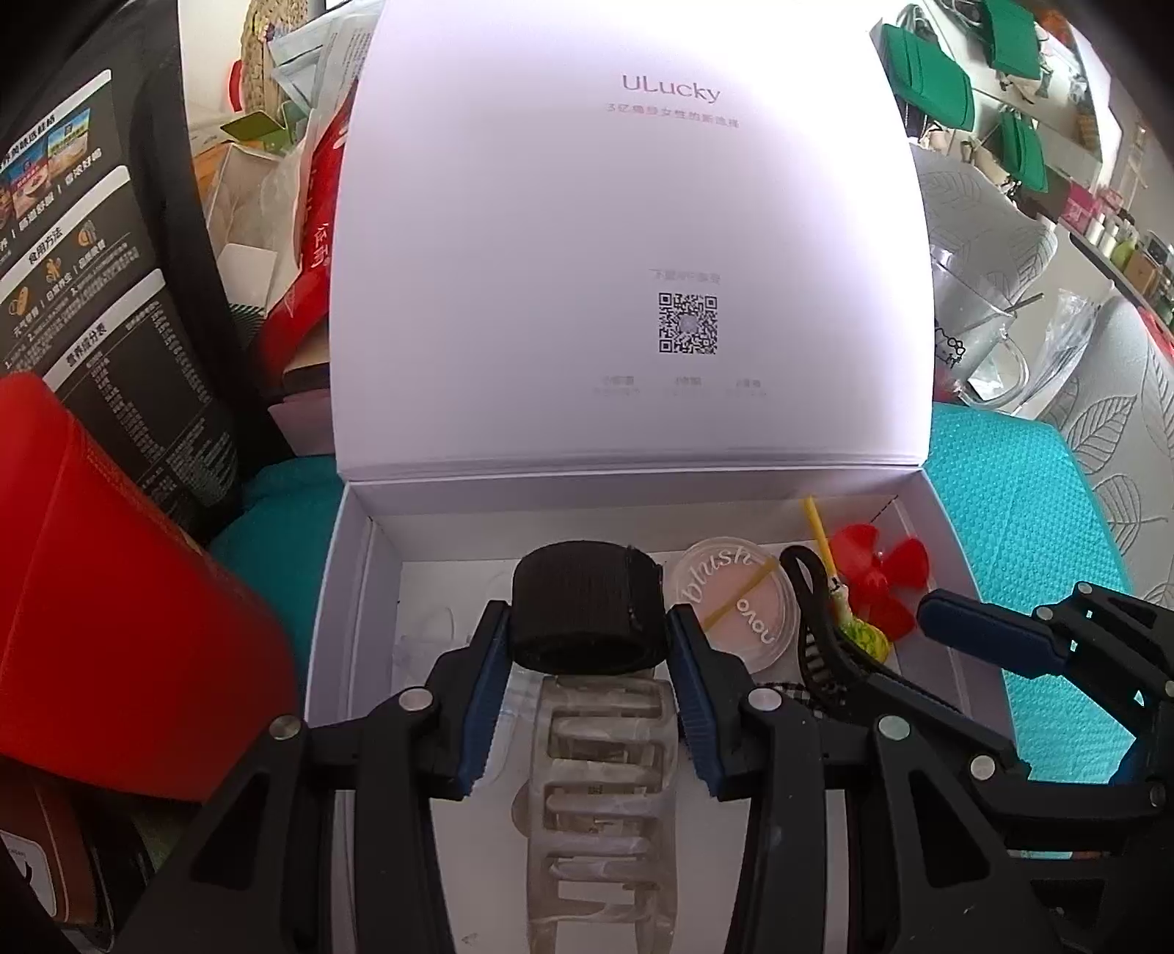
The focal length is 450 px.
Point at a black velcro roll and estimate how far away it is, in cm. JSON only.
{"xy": [588, 617], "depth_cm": 9.8}
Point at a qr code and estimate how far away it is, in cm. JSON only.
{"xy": [688, 323], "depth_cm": 12.4}
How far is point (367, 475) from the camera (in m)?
0.129
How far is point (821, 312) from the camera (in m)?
0.125
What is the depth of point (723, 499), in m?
0.150
